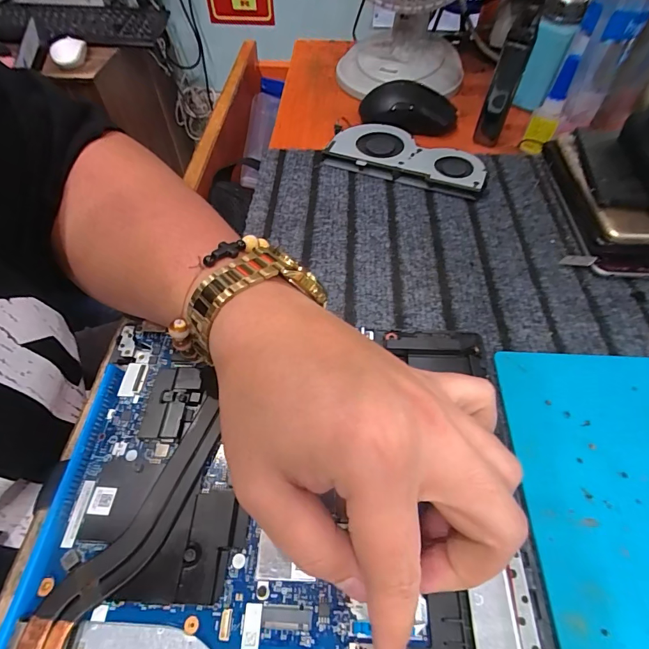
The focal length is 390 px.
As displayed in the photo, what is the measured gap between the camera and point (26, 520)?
234mm

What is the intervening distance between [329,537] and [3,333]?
203mm

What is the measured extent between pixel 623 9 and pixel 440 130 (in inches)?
6.51

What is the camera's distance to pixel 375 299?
0.939ft

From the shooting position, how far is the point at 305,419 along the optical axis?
13.7 centimetres

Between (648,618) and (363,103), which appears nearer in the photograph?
(648,618)

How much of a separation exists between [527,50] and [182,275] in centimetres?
37.0

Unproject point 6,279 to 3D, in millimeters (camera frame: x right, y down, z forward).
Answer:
(-177, -25, 216)

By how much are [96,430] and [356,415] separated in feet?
0.548

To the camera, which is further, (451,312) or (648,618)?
(451,312)

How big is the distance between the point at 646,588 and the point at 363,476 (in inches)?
6.40

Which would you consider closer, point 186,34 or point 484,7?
point 484,7

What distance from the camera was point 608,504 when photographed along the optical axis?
203mm

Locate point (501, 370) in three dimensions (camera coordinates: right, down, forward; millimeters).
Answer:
(113, 30, 250)

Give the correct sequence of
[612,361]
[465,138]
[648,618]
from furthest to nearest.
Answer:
[465,138], [612,361], [648,618]

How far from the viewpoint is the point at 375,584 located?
0.441ft

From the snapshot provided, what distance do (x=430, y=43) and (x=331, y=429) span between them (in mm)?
554

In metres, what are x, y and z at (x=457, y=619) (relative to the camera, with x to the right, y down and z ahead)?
(0.068, 0.152, 0.201)

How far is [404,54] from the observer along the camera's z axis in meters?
0.467

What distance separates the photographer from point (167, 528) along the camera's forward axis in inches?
7.47

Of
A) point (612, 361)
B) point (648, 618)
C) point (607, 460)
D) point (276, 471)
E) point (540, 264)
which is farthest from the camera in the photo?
point (540, 264)

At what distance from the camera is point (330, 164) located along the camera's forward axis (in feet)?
1.238

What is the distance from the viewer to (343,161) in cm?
37.3
